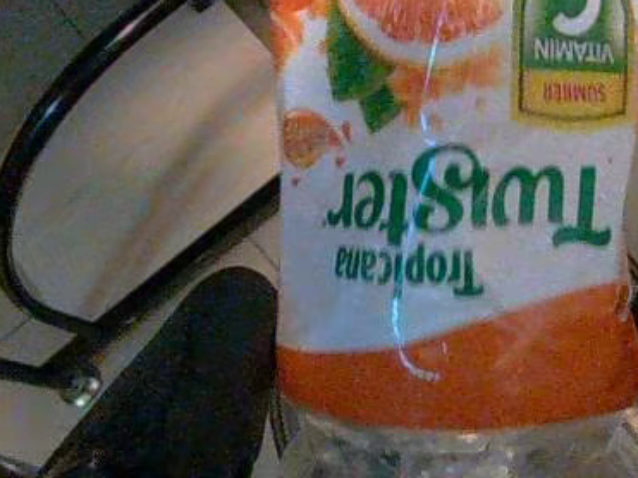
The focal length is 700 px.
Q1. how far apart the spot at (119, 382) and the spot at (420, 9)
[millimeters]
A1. 48 mm.

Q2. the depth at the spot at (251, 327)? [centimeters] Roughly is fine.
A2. 8 cm.

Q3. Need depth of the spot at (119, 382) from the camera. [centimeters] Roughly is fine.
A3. 7 cm.

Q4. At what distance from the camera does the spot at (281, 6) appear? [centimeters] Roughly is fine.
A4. 7 cm.

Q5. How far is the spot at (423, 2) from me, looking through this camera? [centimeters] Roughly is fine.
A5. 7 cm.

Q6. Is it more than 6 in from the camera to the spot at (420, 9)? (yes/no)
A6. No.

